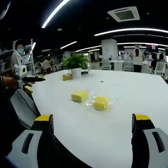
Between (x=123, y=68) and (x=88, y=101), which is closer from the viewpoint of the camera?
(x=88, y=101)

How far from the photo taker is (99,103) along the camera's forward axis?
0.332 meters

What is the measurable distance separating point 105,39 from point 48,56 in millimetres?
4768

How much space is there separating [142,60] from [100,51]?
12.447ft

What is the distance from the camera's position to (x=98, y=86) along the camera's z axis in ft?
1.988

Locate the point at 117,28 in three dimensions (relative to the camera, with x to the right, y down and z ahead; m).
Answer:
(1.657, -2.946, 2.827)

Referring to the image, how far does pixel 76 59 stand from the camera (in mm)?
922

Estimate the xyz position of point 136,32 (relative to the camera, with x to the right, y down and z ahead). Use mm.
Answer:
(3284, -3361, 2993)

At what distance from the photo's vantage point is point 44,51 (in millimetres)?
5094

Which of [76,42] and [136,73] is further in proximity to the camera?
[76,42]

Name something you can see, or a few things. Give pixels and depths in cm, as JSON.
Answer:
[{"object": "potted plant", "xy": [76, 63], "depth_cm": 93.1}]

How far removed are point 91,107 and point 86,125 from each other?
0.378ft

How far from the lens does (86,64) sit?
1005 millimetres

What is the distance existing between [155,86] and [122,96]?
37.0cm

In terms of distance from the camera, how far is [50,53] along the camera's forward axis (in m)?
5.358

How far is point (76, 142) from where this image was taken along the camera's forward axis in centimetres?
18.9

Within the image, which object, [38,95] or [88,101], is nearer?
[88,101]

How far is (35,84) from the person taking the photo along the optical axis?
3.409 ft
